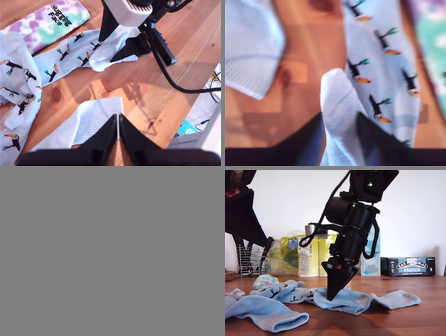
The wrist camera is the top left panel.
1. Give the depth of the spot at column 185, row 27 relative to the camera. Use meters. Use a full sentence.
The depth of the spot at column 185, row 27 is 0.377 meters.
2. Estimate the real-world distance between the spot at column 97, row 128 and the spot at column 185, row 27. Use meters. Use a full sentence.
The actual distance between the spot at column 97, row 128 and the spot at column 185, row 27 is close to 0.313 meters.
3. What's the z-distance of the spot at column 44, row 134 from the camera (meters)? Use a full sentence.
Measured from the camera, the spot at column 44, row 134 is 0.236 meters away.
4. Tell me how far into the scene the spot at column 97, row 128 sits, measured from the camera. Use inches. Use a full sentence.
In this image, the depth of the spot at column 97, row 128 is roughly 9.8 inches.
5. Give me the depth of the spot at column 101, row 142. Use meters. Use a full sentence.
The spot at column 101, row 142 is at a depth of 0.085 meters.
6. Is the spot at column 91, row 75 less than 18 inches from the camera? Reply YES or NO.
YES.
